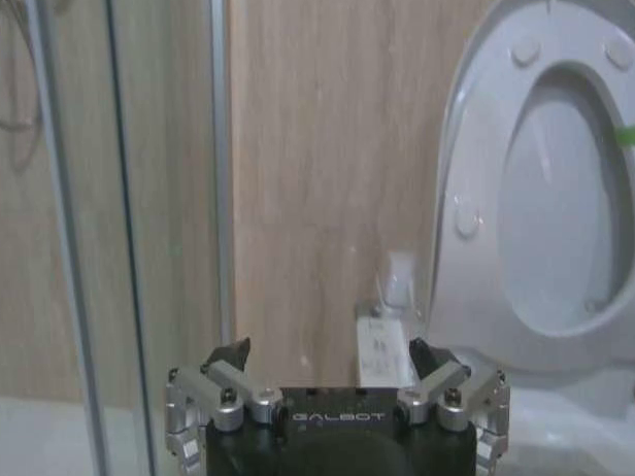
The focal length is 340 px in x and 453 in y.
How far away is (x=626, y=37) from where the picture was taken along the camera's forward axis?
50.2cm

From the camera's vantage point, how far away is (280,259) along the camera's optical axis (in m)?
0.89

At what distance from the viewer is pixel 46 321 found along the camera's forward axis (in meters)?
0.93

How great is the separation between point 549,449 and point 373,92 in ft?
2.07

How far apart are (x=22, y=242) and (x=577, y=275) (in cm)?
127.2

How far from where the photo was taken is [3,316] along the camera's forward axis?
92.6 cm

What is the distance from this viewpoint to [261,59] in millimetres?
810

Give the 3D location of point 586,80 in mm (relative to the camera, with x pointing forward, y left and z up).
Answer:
(517, -414, 182)

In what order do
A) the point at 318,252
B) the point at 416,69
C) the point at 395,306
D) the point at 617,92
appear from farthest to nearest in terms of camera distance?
the point at 318,252, the point at 416,69, the point at 395,306, the point at 617,92

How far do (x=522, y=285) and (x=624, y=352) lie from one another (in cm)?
14.8

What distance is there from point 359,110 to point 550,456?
2.073 ft

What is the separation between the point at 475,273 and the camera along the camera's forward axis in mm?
496

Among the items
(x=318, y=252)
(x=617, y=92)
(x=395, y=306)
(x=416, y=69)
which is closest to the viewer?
(x=617, y=92)

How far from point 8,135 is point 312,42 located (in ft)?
2.57

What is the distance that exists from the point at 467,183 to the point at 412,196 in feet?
1.13

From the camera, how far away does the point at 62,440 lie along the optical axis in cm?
88.4

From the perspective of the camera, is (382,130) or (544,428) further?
(382,130)

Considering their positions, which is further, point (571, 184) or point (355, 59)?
point (355, 59)

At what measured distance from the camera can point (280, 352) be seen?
3.074ft

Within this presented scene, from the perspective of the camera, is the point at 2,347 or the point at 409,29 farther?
the point at 2,347

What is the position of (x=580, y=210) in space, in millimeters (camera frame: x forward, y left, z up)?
(548, -432, 34)

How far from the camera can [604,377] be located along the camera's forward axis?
530 millimetres

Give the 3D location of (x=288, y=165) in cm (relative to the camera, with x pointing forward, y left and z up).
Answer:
(85.0, 7.7, 13.7)
